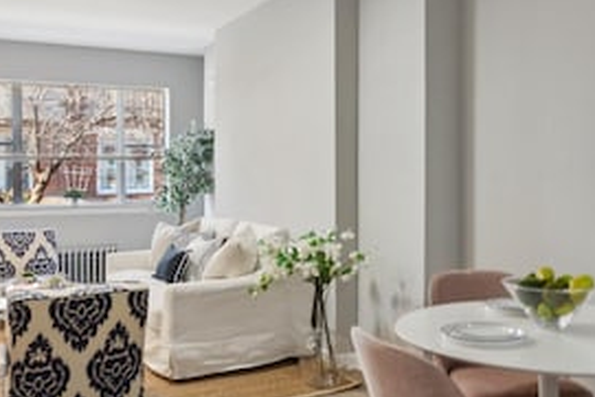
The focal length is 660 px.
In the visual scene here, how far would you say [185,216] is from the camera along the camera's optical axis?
7603mm

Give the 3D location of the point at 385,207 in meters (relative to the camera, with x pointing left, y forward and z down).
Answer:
(-0.53, 4.07, 0.05)

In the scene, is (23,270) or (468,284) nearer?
(468,284)

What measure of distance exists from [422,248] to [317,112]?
4.22 ft

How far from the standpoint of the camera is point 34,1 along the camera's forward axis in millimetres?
5133

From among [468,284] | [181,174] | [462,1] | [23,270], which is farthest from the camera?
[181,174]

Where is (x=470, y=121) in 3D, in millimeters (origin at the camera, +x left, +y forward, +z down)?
(-972, 3731, -436)

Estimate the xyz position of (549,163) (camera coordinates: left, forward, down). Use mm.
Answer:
(-1233, 3257, -175)

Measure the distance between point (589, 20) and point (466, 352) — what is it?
6.16ft

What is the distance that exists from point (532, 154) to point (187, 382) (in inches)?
93.7

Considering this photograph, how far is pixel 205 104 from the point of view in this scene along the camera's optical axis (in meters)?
7.43

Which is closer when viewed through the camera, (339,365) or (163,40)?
(339,365)

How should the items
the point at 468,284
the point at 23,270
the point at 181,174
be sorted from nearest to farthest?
the point at 468,284, the point at 23,270, the point at 181,174

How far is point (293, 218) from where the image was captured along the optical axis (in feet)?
15.9

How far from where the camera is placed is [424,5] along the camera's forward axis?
3.69m

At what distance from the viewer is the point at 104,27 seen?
6107mm

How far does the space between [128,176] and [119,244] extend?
77 cm

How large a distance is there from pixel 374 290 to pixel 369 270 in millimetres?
128

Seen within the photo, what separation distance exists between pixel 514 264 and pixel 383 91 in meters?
1.32

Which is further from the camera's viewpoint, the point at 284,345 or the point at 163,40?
the point at 163,40

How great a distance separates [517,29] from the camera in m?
3.43

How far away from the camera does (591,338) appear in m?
2.12

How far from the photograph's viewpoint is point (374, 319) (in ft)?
13.8
